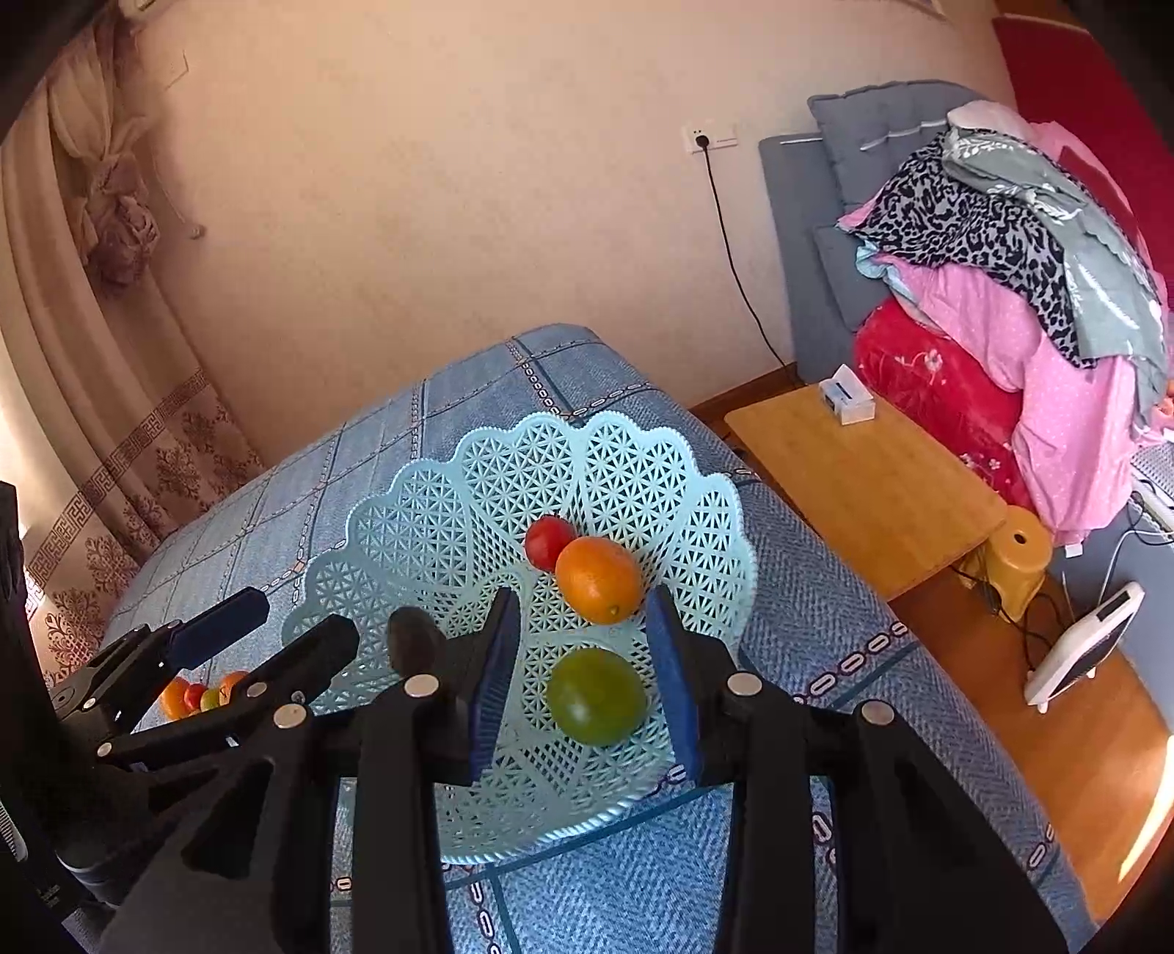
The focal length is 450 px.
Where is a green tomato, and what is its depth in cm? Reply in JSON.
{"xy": [596, 700], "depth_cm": 13.4}
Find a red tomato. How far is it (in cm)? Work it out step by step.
Position in the image: (548, 534)
Edges: (532, 564), (562, 518)
Apparent span = sqrt((562 - 532)**2 + (564 - 518)**2) = 55 px
True span ~ 2.8 cm
Depth = focal length * true span / apparent span = 450 * 2.8 / 55 = 22.9 cm
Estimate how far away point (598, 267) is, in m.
1.14
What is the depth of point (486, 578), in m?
0.25
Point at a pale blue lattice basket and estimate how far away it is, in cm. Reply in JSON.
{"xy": [438, 541], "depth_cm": 25.4}
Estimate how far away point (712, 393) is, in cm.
146.3
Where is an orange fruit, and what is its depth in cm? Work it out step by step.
Position in the image: (596, 574)
Edges: (563, 549), (635, 609)
Apparent span = sqrt((635 - 563)**2 + (609 - 549)**2) = 94 px
True span ~ 4.1 cm
Depth = focal length * true span / apparent span = 450 * 4.1 / 94 = 19.6 cm
